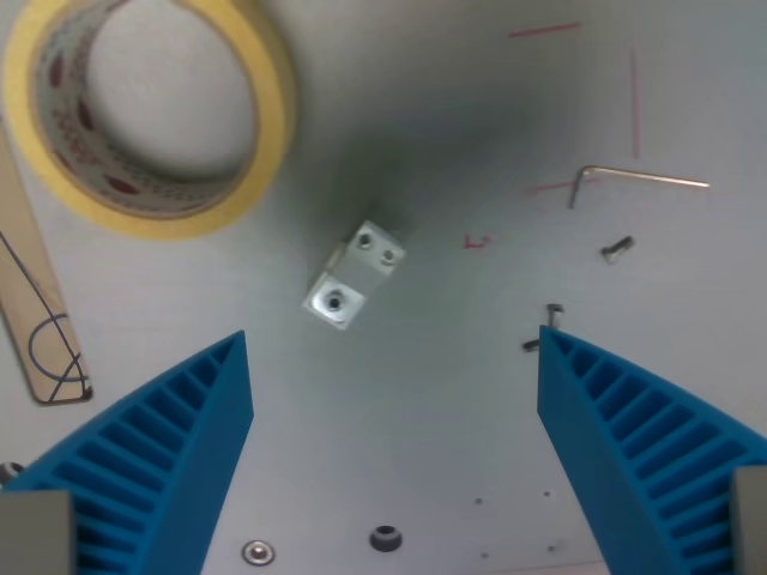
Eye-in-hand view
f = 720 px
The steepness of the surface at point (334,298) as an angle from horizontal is 1 degree.
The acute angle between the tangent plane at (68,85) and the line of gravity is 2 degrees.
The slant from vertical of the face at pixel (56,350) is 89 degrees.
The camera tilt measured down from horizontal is 68 degrees.
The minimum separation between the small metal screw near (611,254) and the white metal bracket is 9.3 cm.
